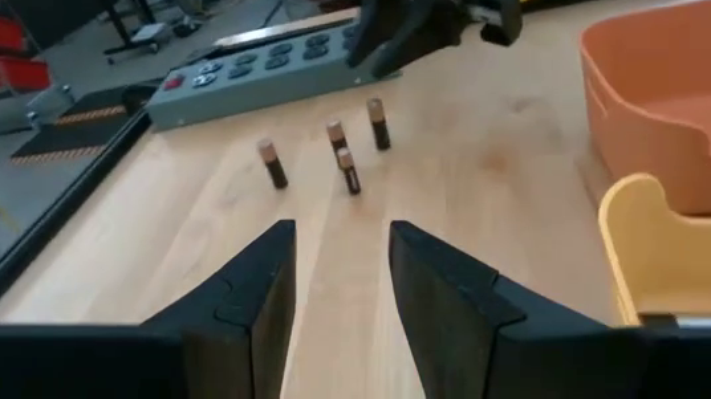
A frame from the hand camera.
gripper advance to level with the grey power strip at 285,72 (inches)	17.5
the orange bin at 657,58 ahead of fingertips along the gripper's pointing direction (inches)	9.4
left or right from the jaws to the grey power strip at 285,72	left
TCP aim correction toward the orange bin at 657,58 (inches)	10.0 right / 0.8 up
